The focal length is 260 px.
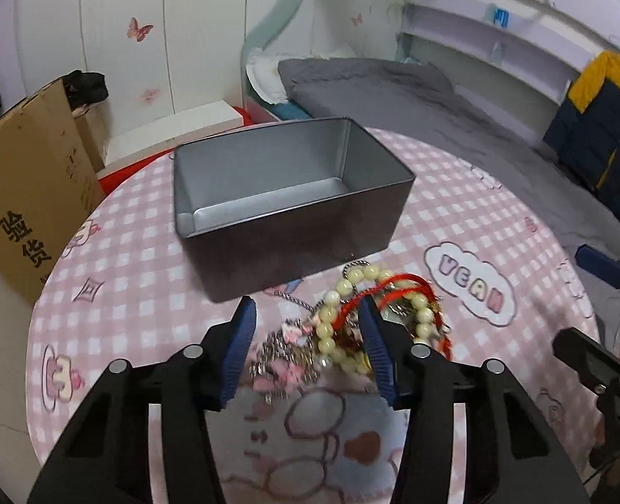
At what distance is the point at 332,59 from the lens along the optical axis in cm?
102.3

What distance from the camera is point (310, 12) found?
0.972m

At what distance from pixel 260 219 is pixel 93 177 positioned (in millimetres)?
958

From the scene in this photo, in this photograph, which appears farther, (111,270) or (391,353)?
(111,270)

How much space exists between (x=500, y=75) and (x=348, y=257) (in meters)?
1.614

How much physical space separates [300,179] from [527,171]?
94.2 centimetres

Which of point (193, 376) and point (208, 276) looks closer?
point (193, 376)

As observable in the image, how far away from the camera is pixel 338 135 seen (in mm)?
209

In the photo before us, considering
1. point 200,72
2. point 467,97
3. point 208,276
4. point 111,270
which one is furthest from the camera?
point 467,97

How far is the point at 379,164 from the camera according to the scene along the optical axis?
7.20 inches

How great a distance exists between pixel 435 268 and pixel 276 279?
122 mm

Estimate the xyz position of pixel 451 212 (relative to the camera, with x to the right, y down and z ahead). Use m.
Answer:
(0.141, -0.038, 0.234)

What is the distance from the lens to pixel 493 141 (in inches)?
31.58

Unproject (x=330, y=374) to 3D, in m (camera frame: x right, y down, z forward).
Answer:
(0.012, 0.071, 0.141)

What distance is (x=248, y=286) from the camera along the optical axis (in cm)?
16.3

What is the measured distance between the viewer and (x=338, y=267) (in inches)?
7.42

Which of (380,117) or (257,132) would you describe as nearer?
(257,132)

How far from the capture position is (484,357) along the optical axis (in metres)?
0.145

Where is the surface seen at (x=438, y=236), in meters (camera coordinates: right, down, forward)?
(0.112, -0.013, 0.212)

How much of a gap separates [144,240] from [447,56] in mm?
1890

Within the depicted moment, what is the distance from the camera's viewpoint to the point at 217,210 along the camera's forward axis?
0.695ft

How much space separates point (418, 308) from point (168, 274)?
0.169 metres

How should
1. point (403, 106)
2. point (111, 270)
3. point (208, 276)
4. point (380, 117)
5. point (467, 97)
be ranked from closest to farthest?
point (208, 276) < point (111, 270) < point (380, 117) < point (403, 106) < point (467, 97)
